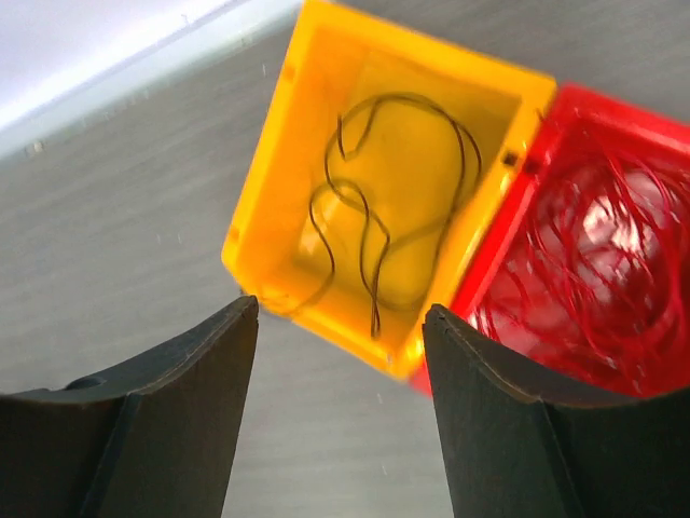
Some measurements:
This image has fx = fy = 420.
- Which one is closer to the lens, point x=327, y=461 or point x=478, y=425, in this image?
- point x=478, y=425
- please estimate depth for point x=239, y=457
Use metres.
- approximately 0.351 m
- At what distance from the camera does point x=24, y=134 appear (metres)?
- approximately 0.367 m
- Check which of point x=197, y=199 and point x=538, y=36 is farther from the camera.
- point x=197, y=199
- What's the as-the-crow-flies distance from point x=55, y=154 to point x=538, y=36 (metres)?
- approximately 0.388 m
